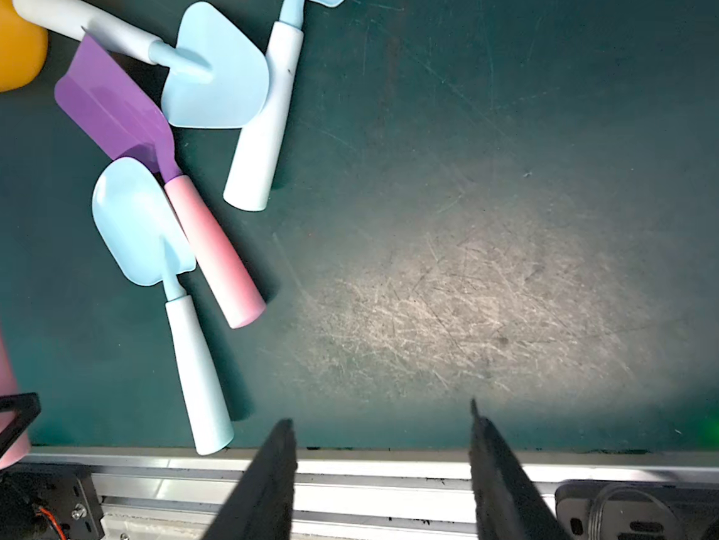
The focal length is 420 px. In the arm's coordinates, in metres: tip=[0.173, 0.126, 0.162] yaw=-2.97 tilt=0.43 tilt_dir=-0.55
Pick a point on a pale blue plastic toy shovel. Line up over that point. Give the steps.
Pale blue plastic toy shovel: pixel (132, 212)
Where the gripper would land: (465, 260)
Gap right in the image: about -0.234 m
Gap up in the image: about 0.011 m
Image right, in the arm's axes = (cos(yaw), sin(yaw)) = (cos(-2.97), sin(-2.97)) = (-0.985, -0.171)
Image up, in the arm's axes = (-sin(yaw), cos(yaw)) = (0.171, -0.985)
Move = gap right * image right + gap up * image up = -0.234 * (-0.985, -0.171) + 0.011 * (0.171, -0.985) = (0.232, 0.029) m
New position = tip + move = (0.173, 0.126) + (0.232, 0.029) = (0.405, 0.155) m
Length of the move = sqrt(0.232^2 + 0.029^2) = 0.234 m
Lined up to begin with (within 0.02 m)? 0.234 >= 0.02, so no
